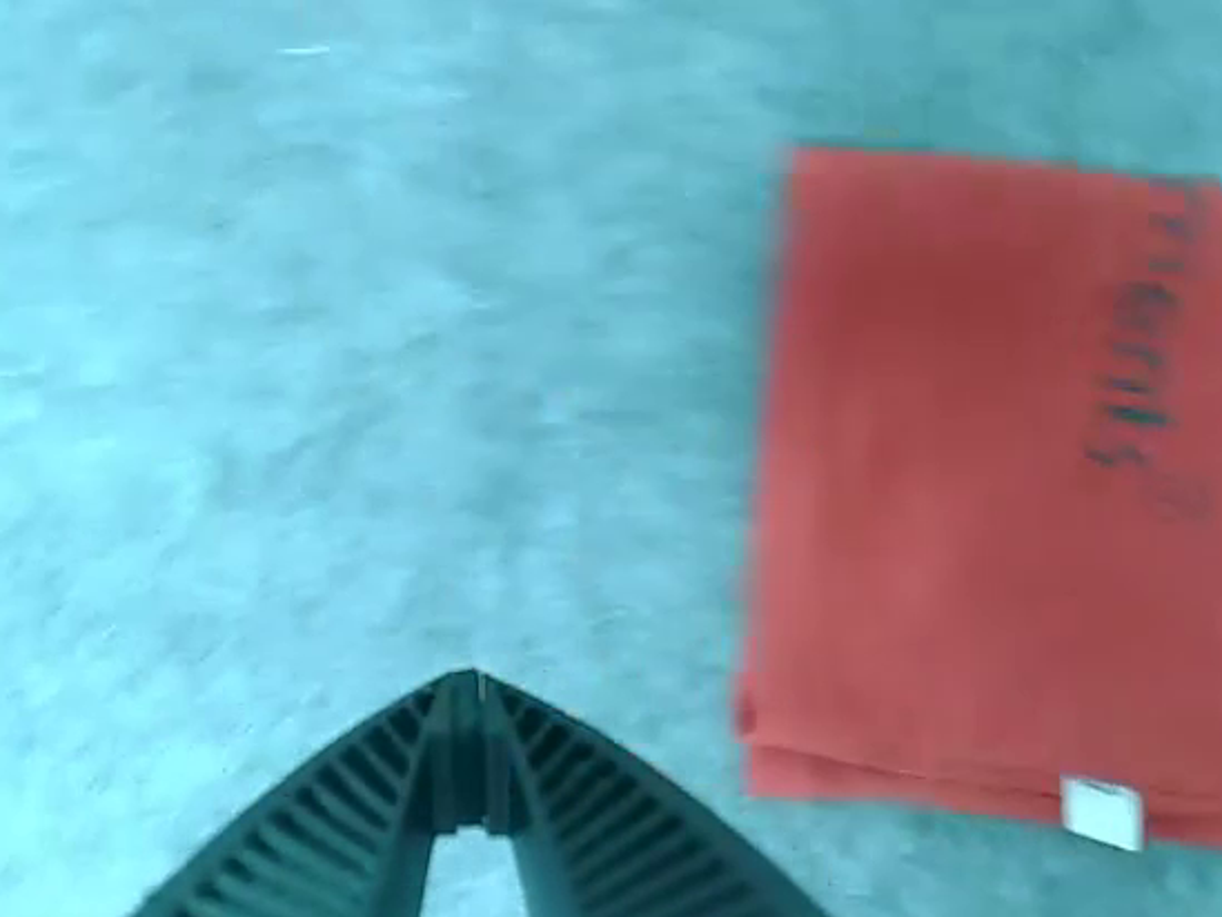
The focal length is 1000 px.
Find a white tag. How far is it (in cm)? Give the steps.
Position in the image: (1100, 809)
Endpoints: (1096, 839), (1108, 785)
Apparent size = sqrt((1108 - 1096)**2 + (839 - 785)**2) = 55 px
Actual size ~ 1.3 cm
Depth = focal length * actual size / apparent size = 1000 * 1.3 / 55 = 23.6 cm
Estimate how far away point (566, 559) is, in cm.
25.1
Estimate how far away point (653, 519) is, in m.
0.249
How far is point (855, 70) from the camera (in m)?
0.238
